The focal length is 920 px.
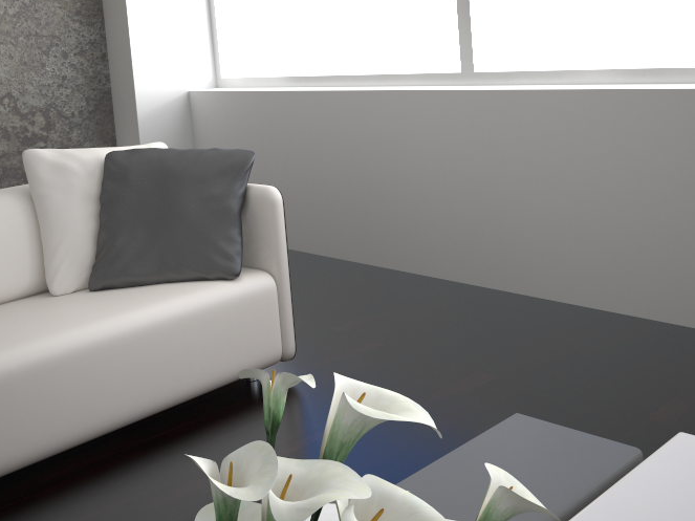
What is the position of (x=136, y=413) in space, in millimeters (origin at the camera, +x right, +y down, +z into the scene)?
(-615, 439, 2840)

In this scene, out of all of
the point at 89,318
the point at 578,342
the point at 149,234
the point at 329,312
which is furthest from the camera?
the point at 329,312

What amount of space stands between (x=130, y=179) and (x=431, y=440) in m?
1.34

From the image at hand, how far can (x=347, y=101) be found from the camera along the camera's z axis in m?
4.49

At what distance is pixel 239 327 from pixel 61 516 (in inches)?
31.6

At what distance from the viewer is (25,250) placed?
314 centimetres

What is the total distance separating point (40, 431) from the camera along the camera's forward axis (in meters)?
2.63

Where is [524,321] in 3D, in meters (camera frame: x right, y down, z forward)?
(0.68, 0.23, 3.62)

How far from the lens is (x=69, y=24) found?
5273 mm

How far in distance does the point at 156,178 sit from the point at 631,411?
1701mm

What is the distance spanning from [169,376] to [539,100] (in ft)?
5.88

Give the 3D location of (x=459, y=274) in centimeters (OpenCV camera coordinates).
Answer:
(50, 6, 420)

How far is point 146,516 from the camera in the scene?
8.04 feet

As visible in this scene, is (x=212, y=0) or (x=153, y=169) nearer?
(x=153, y=169)

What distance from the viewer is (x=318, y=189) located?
4815 millimetres

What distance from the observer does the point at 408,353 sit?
3389 millimetres

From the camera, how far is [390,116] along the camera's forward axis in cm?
430

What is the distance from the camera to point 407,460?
260 cm

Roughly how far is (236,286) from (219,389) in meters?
0.39

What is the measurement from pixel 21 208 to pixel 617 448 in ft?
7.07

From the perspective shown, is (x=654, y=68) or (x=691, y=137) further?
(x=654, y=68)

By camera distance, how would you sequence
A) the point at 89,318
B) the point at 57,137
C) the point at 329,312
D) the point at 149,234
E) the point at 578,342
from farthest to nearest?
the point at 57,137, the point at 329,312, the point at 578,342, the point at 149,234, the point at 89,318

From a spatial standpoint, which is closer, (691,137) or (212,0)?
(691,137)
